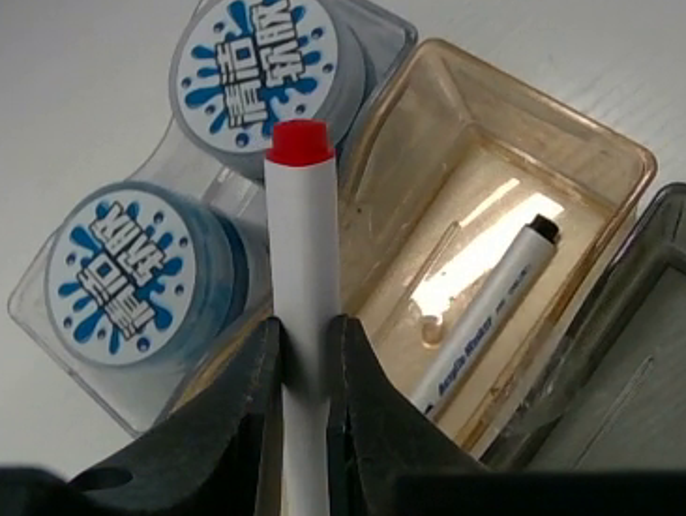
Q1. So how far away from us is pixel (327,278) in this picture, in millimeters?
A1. 144 mm

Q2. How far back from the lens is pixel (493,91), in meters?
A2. 0.22 m

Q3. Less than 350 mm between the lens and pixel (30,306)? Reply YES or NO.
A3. YES

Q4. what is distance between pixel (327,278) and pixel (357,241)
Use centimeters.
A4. 12 cm

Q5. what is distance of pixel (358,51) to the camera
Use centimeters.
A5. 23 cm

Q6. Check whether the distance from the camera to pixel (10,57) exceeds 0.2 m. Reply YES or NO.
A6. YES

